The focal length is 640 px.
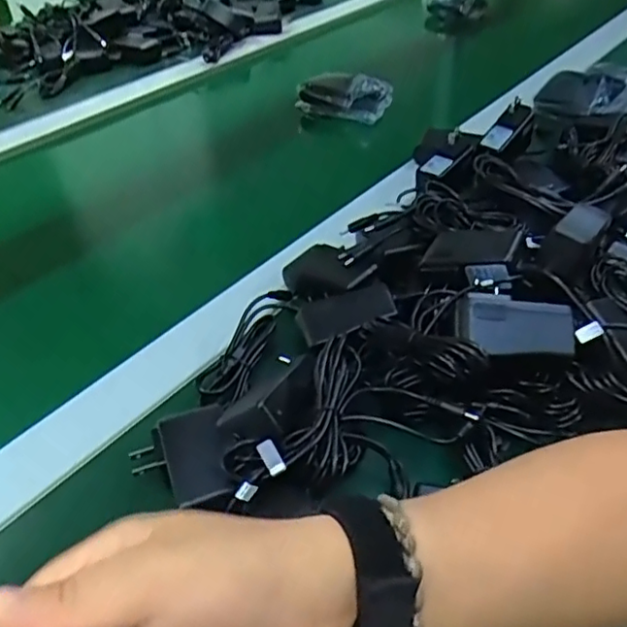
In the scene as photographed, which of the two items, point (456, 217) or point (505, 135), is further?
point (505, 135)

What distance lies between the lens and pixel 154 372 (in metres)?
0.50

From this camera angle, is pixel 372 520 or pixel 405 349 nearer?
pixel 372 520

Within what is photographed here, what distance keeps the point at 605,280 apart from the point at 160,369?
1.108ft

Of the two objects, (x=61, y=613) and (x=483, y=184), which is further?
(x=483, y=184)

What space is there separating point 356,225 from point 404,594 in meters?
0.36

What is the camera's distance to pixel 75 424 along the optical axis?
46.0 centimetres

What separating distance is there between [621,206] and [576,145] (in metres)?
0.17

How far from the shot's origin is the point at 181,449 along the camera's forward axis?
0.38 metres

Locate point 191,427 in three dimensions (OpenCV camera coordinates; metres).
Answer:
(-0.074, 0.069, 0.389)

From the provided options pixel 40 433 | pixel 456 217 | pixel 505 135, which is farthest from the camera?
pixel 505 135

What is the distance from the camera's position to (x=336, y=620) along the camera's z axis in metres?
0.22

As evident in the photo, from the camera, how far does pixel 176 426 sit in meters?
0.39

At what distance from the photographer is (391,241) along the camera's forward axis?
1.704ft

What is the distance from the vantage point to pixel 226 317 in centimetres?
52.0

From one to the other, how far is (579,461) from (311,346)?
0.20m

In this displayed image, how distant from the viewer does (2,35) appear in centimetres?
102.7

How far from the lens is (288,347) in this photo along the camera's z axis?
0.46 m

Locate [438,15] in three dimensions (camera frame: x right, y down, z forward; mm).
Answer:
(223, -532, 1141)

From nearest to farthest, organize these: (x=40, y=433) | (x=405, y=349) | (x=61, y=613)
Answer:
(x=61, y=613) < (x=405, y=349) < (x=40, y=433)

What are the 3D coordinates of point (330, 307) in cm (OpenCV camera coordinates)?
(1.2, -0.5, 46.3)

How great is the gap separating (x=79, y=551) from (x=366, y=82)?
73.2 centimetres

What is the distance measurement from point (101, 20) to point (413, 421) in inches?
34.36
